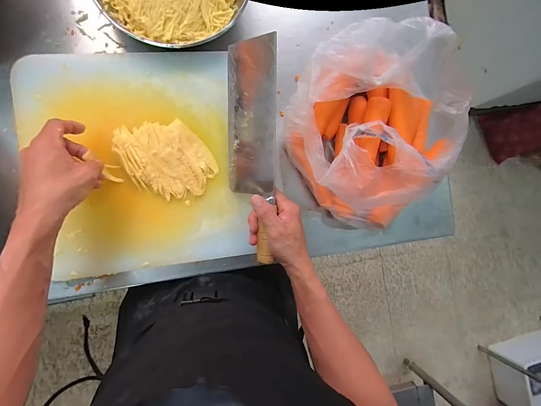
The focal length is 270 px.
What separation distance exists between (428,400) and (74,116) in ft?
5.513

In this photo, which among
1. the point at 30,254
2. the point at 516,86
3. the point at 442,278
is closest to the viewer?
the point at 30,254

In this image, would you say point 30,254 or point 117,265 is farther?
point 117,265

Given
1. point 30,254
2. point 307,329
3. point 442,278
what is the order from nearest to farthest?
point 30,254 < point 307,329 < point 442,278

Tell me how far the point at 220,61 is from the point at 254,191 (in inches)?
9.05

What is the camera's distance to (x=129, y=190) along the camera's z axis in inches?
16.96

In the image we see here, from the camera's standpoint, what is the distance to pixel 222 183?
17.83 inches

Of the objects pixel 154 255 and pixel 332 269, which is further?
pixel 332 269

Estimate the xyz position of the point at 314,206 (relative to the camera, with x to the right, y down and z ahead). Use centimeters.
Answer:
(8.3, 0.7, 50.8)

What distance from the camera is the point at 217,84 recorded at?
1.492 ft

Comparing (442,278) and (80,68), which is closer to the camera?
(80,68)

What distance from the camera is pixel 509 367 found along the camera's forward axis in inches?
55.52

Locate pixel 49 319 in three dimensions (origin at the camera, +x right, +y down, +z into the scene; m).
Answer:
(-0.986, 0.522, 1.210)

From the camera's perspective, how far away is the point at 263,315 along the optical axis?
0.384 meters

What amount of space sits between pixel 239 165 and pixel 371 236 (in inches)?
11.52

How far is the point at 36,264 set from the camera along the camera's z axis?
11.53 inches

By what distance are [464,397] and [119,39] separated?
2.263 m

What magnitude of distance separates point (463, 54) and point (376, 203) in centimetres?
162.8

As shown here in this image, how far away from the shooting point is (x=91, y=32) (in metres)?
0.455

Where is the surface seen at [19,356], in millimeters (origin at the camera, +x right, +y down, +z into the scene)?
(-259, 158, 280)

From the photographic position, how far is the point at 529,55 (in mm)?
1170

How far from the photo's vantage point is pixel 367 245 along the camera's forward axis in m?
0.536

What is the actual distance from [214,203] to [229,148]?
0.311 feet
